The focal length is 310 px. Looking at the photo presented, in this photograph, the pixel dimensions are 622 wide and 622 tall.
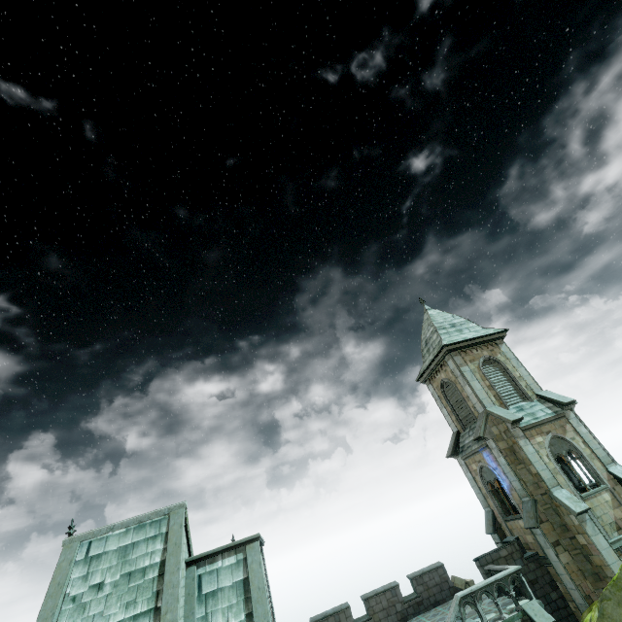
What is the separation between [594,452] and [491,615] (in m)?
10.8

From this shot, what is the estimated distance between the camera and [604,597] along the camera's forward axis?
6371mm

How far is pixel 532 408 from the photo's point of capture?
2006cm

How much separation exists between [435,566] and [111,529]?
18933 millimetres

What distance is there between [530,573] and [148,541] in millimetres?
19975

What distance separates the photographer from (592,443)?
18.5 m

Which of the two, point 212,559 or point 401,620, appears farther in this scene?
point 401,620

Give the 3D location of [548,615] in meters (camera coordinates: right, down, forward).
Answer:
(10.15, 13.02, 13.29)

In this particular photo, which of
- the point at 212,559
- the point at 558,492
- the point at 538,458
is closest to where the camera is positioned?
the point at 212,559

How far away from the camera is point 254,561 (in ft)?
49.5

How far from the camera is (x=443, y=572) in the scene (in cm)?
1928

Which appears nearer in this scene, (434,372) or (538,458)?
(538,458)

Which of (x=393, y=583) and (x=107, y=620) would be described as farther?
(x=393, y=583)

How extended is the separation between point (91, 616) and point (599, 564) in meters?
22.9

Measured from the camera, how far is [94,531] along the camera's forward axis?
50.3ft

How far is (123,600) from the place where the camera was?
42.8ft

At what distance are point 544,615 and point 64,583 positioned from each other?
20.8 m

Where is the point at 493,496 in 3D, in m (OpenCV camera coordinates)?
(11.84, 12.03, 20.20)

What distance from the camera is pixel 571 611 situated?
52.3 feet

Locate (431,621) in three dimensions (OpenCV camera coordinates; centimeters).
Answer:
(631, 1633, 1636)

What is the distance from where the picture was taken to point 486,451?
783 inches

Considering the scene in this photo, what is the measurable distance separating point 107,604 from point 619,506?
25.2 m

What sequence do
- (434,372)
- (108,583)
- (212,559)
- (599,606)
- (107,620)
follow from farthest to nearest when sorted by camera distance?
(434,372) > (212,559) > (108,583) > (107,620) > (599,606)
